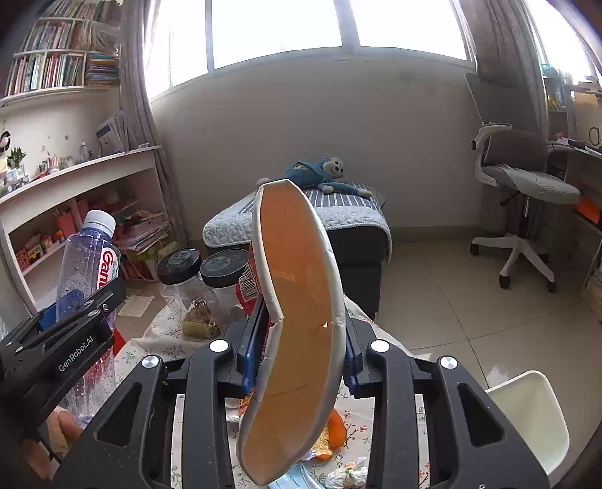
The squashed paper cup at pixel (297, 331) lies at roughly 0.083 meters from the camera.
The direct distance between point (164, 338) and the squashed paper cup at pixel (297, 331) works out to 0.453 meters.
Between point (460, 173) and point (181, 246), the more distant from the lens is point (181, 246).
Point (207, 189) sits 1.256 meters from the camera.
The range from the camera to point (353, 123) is 1.018 meters.
